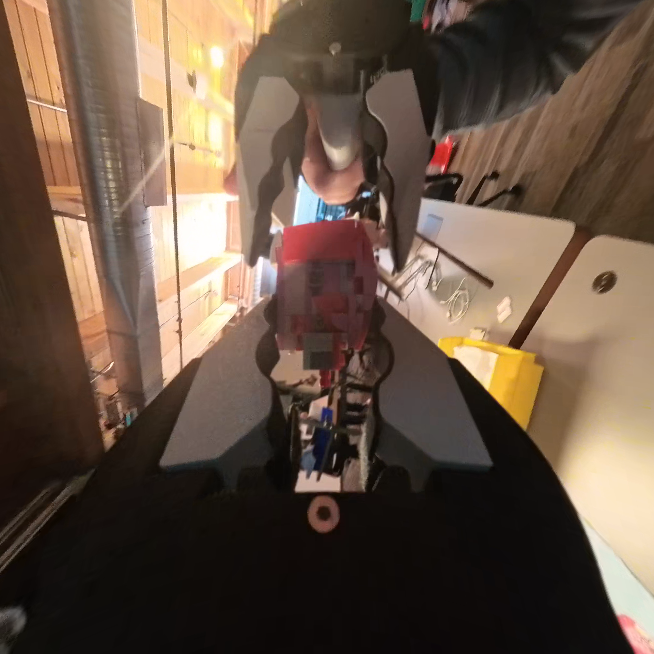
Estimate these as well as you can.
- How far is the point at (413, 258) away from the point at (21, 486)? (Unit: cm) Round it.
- 357 cm
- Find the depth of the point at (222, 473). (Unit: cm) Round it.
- 6 cm
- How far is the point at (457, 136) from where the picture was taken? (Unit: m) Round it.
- 3.09 m
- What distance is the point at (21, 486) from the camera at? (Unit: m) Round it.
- 2.31 m
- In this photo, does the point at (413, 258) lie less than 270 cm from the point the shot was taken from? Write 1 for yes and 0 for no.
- 1
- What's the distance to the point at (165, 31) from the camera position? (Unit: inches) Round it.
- 94 in
